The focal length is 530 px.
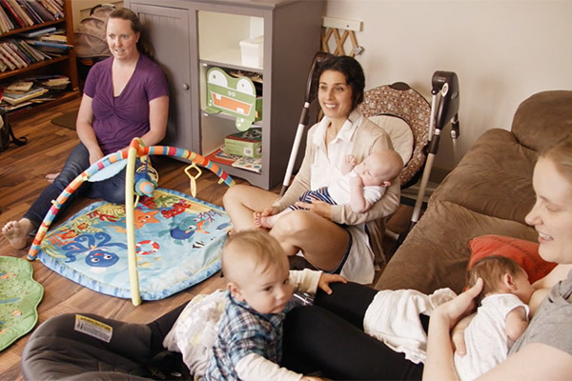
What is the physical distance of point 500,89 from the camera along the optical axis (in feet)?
9.44

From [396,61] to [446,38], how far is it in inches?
12.0

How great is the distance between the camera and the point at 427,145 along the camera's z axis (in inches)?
103

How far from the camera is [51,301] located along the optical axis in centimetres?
217

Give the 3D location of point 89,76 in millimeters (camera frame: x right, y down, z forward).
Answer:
(-1111, -643, 3000)

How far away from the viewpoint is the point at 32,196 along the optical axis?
2885mm

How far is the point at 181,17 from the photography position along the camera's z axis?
9.62ft

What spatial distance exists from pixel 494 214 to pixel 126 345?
1.44 m

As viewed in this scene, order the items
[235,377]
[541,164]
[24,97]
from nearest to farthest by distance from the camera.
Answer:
[541,164], [235,377], [24,97]

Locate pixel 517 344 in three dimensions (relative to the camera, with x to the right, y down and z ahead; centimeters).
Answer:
(49, 32, 112)

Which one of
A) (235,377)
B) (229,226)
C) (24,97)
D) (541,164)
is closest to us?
(541,164)

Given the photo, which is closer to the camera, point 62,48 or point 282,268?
point 282,268

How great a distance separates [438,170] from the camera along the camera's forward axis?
319cm

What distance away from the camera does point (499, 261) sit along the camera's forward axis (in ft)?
4.61

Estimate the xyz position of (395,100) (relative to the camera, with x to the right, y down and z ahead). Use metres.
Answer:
(0.57, -0.47, 2.76)

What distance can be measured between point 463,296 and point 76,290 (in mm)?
1633

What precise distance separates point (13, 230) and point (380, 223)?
1643 mm

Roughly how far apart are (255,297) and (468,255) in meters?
0.88

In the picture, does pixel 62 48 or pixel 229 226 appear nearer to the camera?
pixel 229 226

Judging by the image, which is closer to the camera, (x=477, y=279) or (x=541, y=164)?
(x=541, y=164)

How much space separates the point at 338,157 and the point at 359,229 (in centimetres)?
31

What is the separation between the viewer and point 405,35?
2.99 m

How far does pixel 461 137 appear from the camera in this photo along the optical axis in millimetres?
3090
